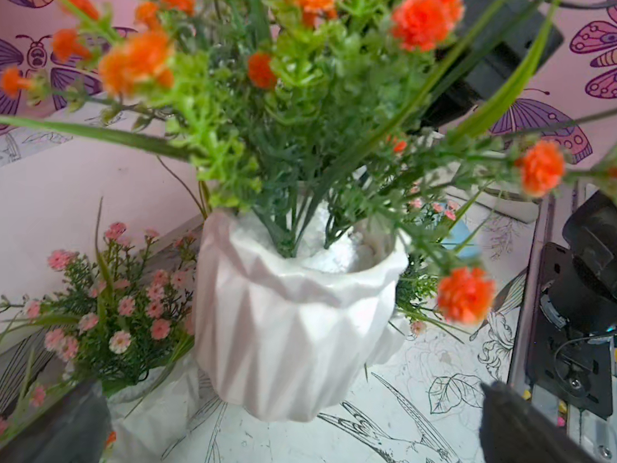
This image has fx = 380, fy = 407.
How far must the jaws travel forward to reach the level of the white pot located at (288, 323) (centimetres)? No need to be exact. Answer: Estimated 4 centimetres.
